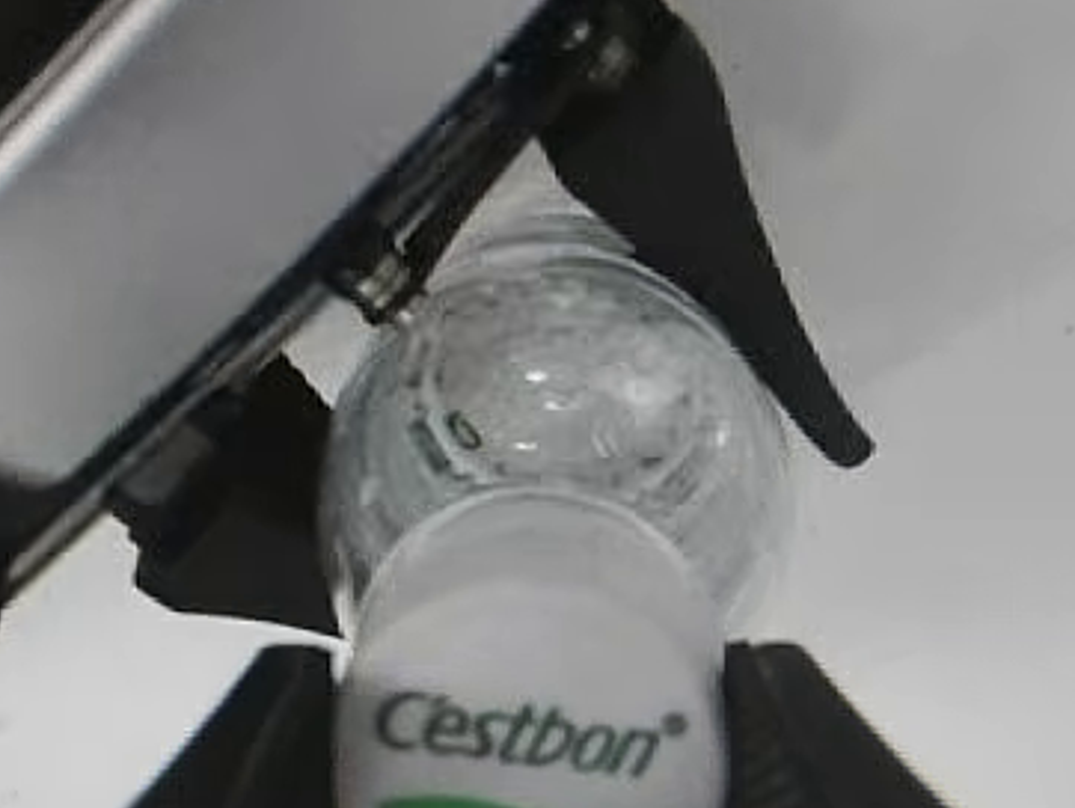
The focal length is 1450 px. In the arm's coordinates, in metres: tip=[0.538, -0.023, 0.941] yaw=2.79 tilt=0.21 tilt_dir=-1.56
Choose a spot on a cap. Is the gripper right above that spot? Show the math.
Cap: at (527, 788)
Going straight down, the gripper lands at: (534, 756)
Error right in the image ≈ 0.000 m
Error up in the image ≈ 0.002 m
Image right, in the arm's axes = (cos(yaw), sin(yaw)) = (cos(2.79), sin(2.79)) = (-0.939, 0.344)
Image up, in the arm's axes = (-sin(yaw), cos(yaw)) = (-0.344, -0.939)
Move = error right · image right + error up · image up = 0.000 · (-0.939, 0.344) + 0.002 · (-0.344, -0.939) = (-0.001, -0.002) m
Target = tip + move = (0.538, -0.023) + (-0.001, -0.002) = (0.537, -0.025) m
Distance to move = √((-0.001)² + (-0.002)²) = 0.002 m
Lined up (within 0.02 m)? 0.002 < 0.02, so yes
